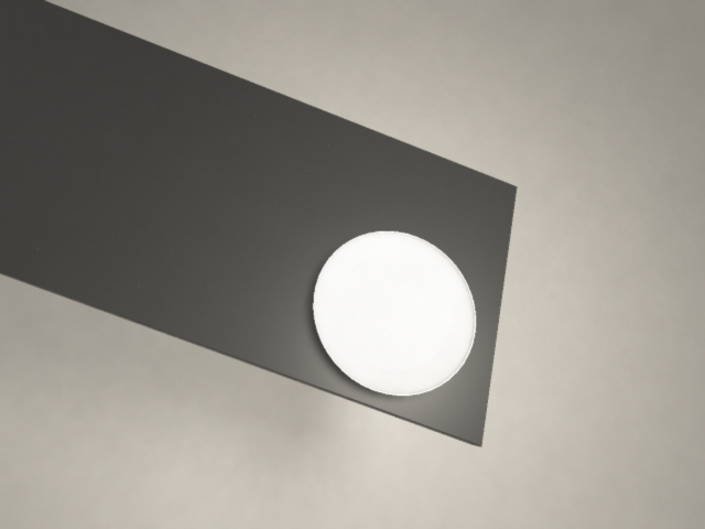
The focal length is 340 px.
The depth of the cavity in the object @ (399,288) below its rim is 0.018 metres.
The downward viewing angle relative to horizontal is 65 degrees.
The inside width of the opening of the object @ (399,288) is 0.262 metres.
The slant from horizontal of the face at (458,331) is 18 degrees.
